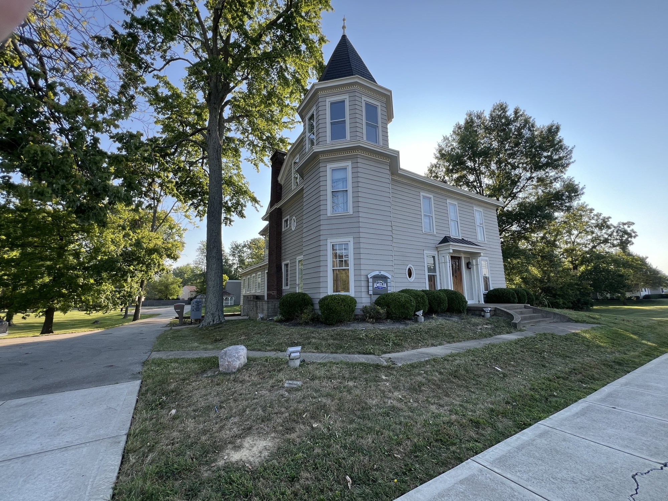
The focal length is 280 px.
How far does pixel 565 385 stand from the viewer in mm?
4645

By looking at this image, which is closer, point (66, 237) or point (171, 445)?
point (171, 445)

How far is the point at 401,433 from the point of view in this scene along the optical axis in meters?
2.99

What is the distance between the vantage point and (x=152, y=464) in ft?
8.13

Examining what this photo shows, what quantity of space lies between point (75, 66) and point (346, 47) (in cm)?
1029

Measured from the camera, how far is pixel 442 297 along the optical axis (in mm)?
10508

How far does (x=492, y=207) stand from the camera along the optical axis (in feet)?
57.2

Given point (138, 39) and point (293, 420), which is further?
point (138, 39)

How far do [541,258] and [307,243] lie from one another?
22464 mm

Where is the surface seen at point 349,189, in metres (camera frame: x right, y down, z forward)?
(0.57, -2.24, 10.36)

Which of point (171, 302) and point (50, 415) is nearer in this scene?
point (50, 415)

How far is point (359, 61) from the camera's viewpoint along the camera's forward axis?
1191 centimetres

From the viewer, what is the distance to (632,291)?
131 feet

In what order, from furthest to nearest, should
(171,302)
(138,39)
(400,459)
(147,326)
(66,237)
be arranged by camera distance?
(171,302)
(147,326)
(66,237)
(138,39)
(400,459)

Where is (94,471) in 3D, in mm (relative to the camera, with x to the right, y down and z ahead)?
(-2041, 1878, 2383)

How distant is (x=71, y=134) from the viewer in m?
5.51

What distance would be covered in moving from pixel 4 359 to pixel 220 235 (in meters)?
7.45

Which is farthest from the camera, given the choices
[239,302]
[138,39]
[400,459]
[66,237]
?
[239,302]

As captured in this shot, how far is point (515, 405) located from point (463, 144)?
86.4 ft

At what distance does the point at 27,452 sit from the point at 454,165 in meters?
29.4

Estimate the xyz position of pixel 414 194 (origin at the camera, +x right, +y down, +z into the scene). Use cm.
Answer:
(377, -263, 1315)

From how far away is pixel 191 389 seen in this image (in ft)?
13.9

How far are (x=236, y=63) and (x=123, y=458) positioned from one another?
46.9 feet
